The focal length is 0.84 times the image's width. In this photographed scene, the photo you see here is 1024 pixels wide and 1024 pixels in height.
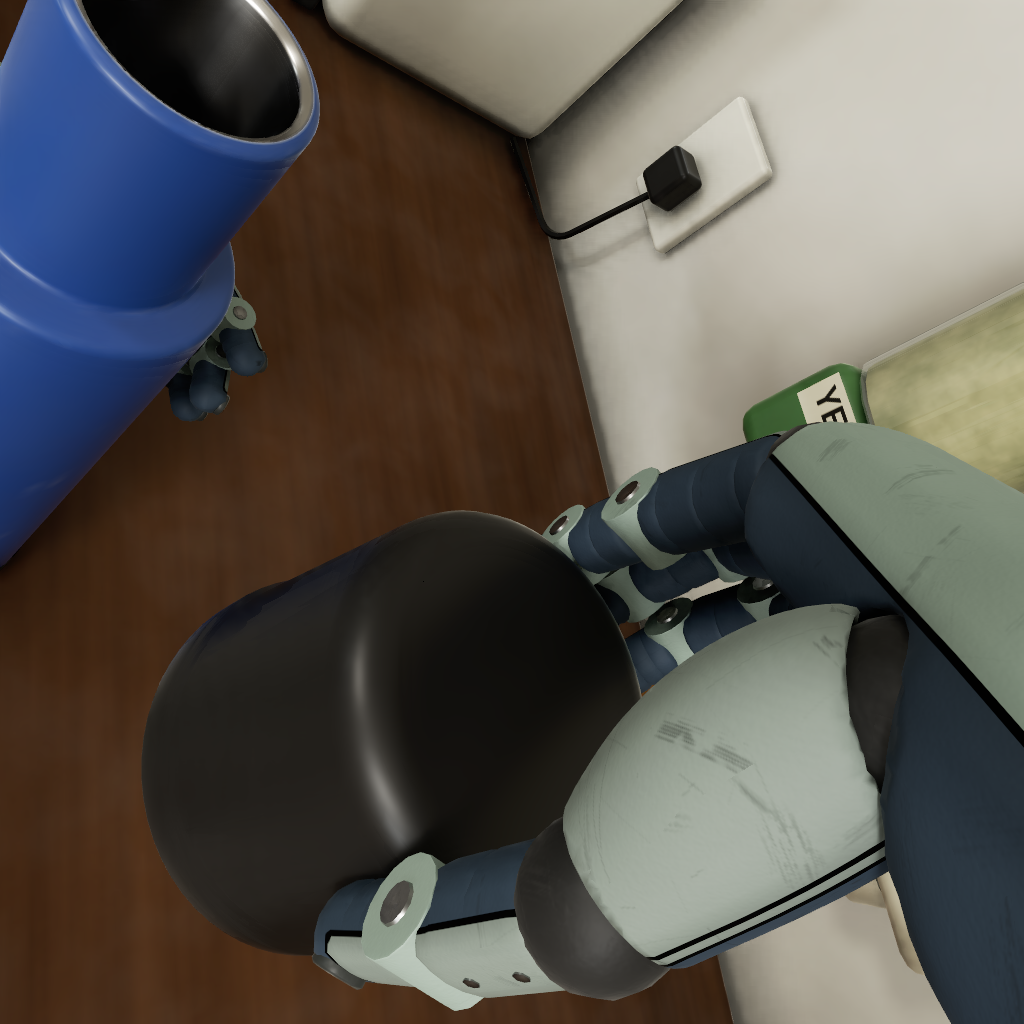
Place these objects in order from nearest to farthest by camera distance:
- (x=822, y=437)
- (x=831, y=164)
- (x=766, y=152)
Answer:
(x=822, y=437), (x=831, y=164), (x=766, y=152)

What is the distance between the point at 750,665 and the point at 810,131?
23.63 inches

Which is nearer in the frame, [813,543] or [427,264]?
[813,543]

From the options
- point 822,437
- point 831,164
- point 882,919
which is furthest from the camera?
point 831,164

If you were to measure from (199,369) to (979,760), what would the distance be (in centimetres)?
27.7

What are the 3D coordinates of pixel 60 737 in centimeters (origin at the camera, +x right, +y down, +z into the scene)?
(-17.7, 8.9, 34.0)

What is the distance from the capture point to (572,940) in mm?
86

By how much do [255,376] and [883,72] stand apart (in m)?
0.437

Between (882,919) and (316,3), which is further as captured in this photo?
(316,3)

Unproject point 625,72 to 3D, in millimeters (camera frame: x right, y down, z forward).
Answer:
(94, -363, 714)

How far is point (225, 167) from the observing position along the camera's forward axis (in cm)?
16.8

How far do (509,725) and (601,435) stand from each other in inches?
22.30

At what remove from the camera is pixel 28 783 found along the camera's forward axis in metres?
0.326

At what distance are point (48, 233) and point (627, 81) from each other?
2.092ft

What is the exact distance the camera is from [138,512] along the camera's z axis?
39.6cm

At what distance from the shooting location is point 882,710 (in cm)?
7.3

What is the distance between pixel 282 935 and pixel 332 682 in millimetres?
61

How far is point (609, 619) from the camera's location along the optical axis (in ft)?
0.537

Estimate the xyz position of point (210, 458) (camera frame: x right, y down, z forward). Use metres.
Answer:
(-0.151, -0.027, 0.432)

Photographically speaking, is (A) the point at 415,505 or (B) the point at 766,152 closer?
(A) the point at 415,505

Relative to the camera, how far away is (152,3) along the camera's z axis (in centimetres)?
18.6

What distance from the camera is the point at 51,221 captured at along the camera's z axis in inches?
7.01

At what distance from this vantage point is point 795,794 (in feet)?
0.243
